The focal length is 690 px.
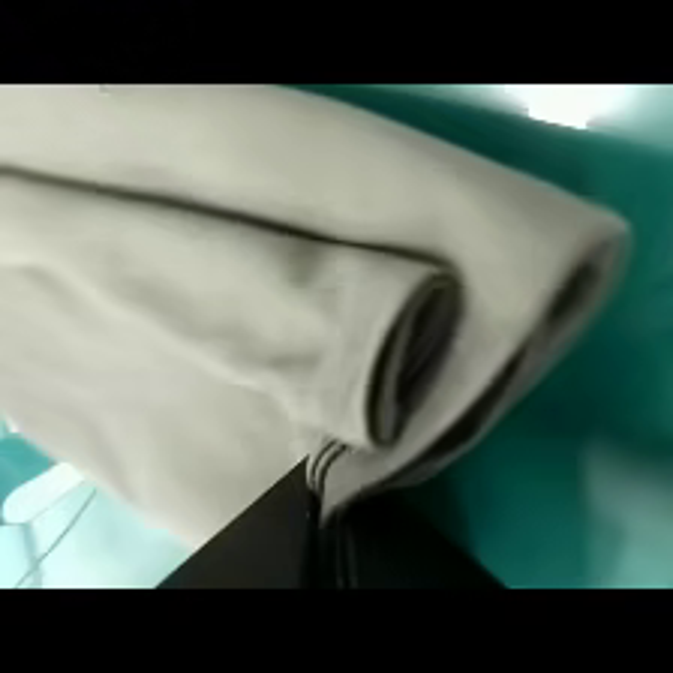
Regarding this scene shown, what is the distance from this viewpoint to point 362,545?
11.7cm

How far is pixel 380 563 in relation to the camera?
4.31 inches

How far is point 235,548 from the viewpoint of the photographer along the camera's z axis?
0.380ft

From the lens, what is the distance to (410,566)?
0.354ft

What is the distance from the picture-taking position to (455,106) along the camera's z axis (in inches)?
5.51

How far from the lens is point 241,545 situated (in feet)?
0.383

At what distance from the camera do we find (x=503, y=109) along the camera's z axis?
135mm

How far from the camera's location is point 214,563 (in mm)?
111
